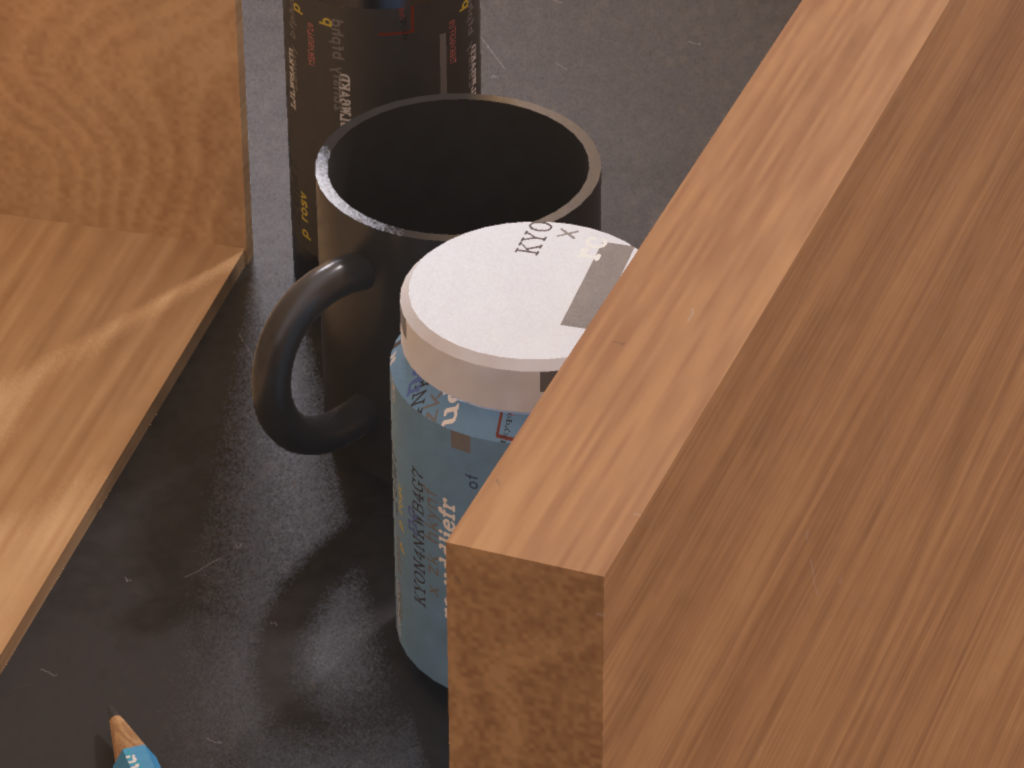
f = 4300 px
Given pixel x=378, y=530 and pixel x=972, y=22, return the one farther from the camera. Answer: Looks like pixel x=378, y=530.
Given pixel x=75, y=98 and pixel x=524, y=341, return the one farther from the camera. Answer: Looks like pixel x=75, y=98.
How far is pixel x=378, y=530 from pixel x=429, y=456? Answer: I get 10.0 cm.
What depth does the camera see pixel x=429, y=456 at? Answer: 98.4 cm or so.
Please tell me the depth of pixel x=333, y=77 as seen from the camera. Answer: Estimated at 112.3 cm.
what depth is pixel x=192, y=755 at Answer: Maybe 100.7 cm.
